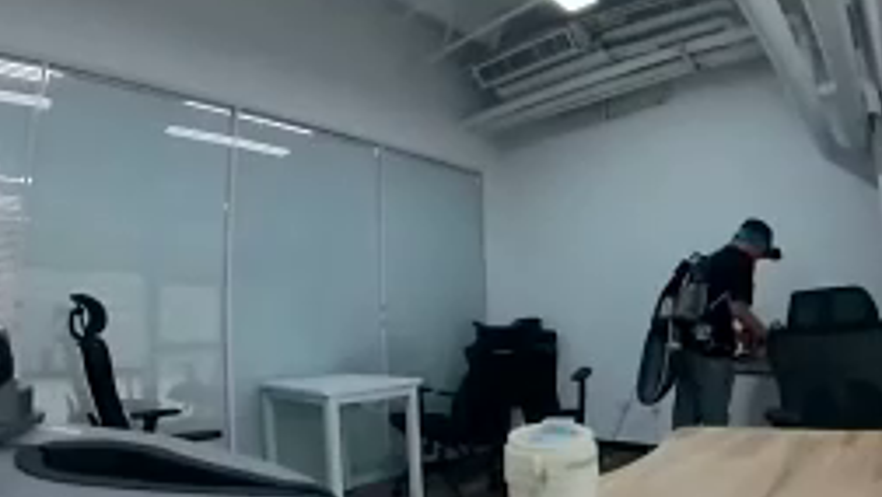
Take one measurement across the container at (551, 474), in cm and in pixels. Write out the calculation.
True size ~ 8.4 cm
Opposite edges: (505, 477), (596, 477)
Size in pixels = 596 - 505 = 91 px
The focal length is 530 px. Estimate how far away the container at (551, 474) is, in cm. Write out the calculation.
Distance from the camera = focal length * true size / size in pixels = 530 * 8.4 / 91 = 48.9 cm
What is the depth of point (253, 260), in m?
2.93
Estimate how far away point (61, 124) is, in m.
2.13
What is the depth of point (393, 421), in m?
3.43
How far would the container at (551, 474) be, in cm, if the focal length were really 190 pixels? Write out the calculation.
Distance from the camera = focal length * true size / size in pixels = 190 * 8.4 / 91 = 17.5 cm
